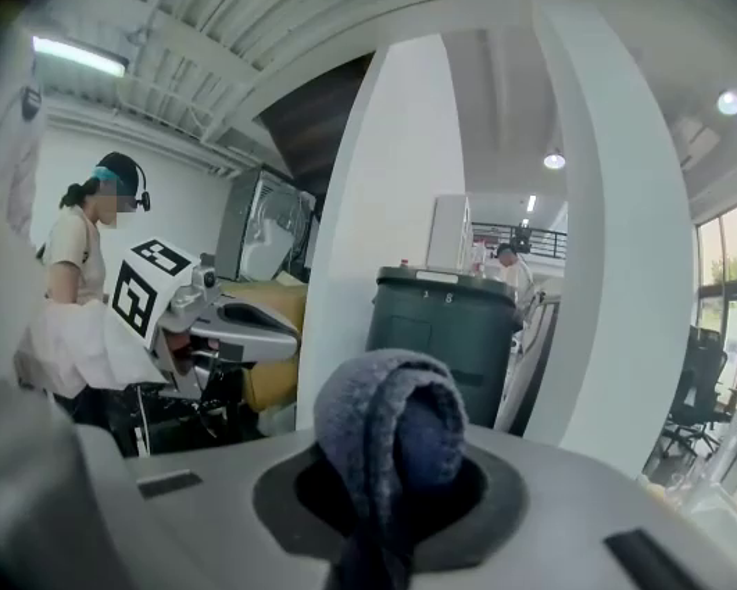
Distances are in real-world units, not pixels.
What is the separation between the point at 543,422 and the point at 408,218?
1298 mm

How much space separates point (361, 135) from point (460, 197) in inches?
45.55

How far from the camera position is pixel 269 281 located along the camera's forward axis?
1.39 metres

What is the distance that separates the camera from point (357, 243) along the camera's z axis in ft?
3.06

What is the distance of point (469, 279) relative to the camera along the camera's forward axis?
0.57 meters

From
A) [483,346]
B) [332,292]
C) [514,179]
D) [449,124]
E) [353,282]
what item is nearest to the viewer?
[483,346]

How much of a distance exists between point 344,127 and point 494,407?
2182 millimetres

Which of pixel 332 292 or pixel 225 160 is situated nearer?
pixel 332 292

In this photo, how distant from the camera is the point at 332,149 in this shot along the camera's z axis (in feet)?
5.95

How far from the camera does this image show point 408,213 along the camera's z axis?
132.6cm

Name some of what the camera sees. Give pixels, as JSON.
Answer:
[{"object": "cloth", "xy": [379, 404]}]

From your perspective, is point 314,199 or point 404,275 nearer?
point 404,275

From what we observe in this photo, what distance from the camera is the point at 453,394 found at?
0.07 metres

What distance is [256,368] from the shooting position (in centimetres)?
72.8

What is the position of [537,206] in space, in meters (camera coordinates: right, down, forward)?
(4.354, -2.454, 4.324)

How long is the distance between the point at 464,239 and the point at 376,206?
1088mm

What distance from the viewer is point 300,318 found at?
88.0 centimetres

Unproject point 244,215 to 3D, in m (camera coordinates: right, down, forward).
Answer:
(-0.875, -0.565, 1.364)
